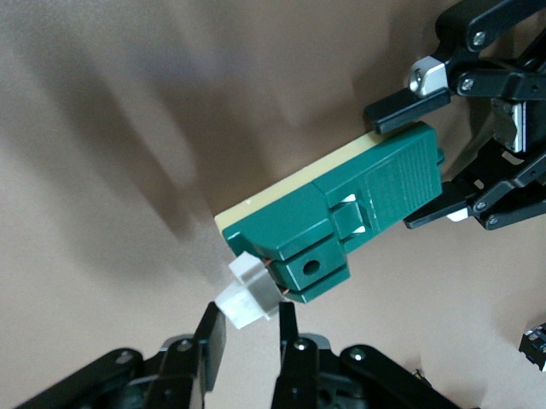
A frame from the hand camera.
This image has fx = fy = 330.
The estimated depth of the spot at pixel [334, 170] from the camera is 16 cm.
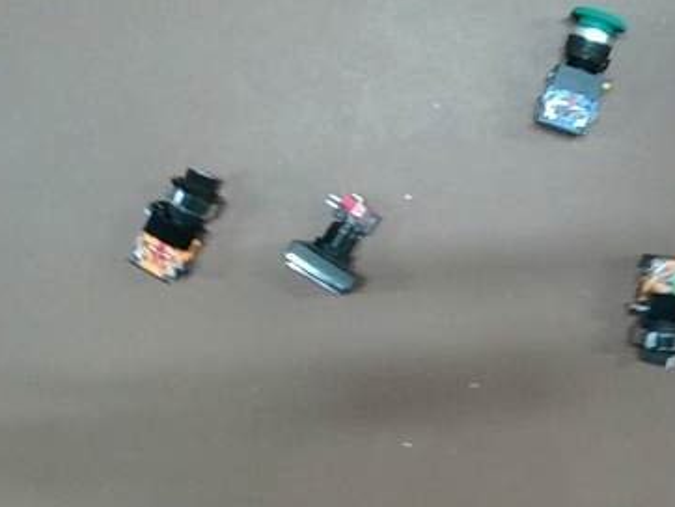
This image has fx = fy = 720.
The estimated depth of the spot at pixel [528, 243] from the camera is 50 cm.
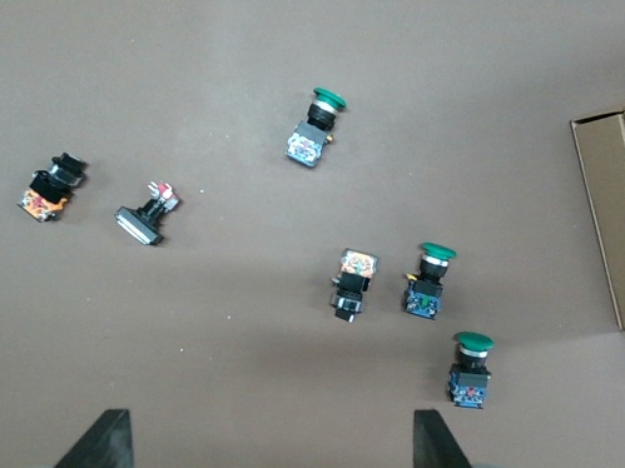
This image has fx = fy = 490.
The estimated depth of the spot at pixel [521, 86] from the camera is 52 cm.
